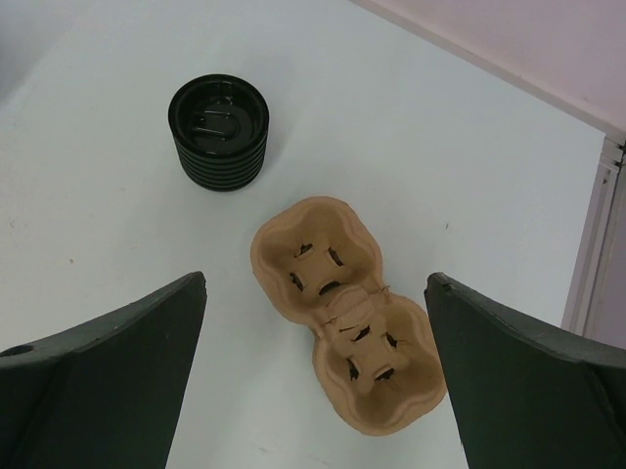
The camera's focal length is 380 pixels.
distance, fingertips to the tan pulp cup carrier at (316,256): 23.0 centimetres.
